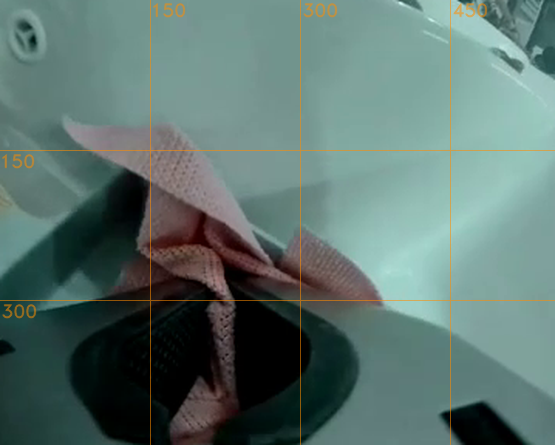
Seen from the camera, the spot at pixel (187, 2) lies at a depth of 5.2 cm.
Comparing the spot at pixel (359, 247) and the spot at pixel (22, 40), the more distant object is the spot at pixel (359, 247).
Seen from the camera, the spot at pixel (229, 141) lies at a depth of 9.5 cm.
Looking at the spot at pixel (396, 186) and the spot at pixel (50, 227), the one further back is the spot at pixel (396, 186).
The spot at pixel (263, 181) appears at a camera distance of 11.2 cm.
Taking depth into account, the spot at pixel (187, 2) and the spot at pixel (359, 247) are 15.6 cm apart.
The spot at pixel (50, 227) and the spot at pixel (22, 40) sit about 9.4 cm from each other.
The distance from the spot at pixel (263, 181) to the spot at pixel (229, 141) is 2.7 cm.
